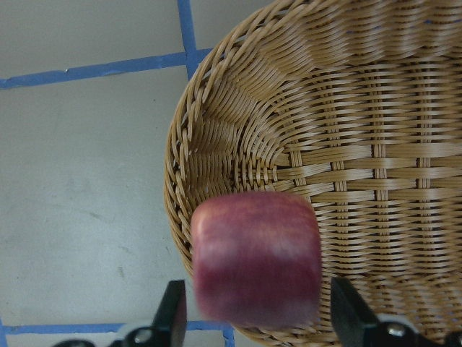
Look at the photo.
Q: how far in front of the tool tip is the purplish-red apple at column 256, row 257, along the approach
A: 1.7 centimetres
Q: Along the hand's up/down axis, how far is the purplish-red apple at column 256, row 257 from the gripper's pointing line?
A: Up: 1.2 centimetres
